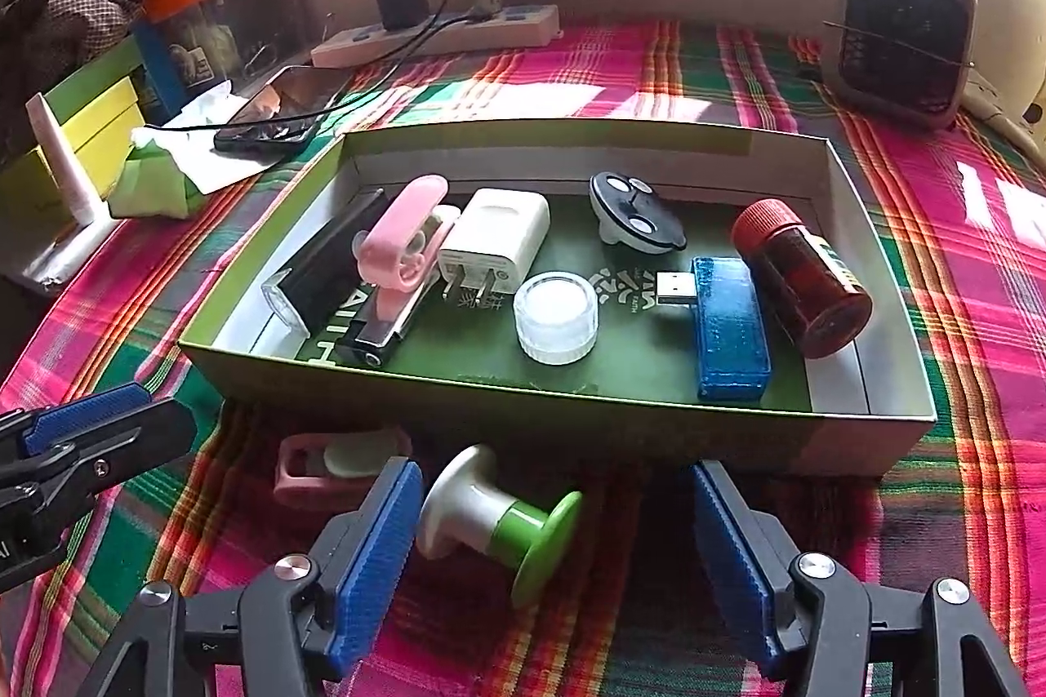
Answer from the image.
Stitching this image onto the right end of a panorama, would the red-capped amber bottle near column 812, row 291 sit nearer the stitch line than the far edge?
1. no
2. yes
1.
To guide a person at the camera from the white charger to the red-capped amber bottle near column 812, row 291, do I say go left or right?
1. right
2. left
1.
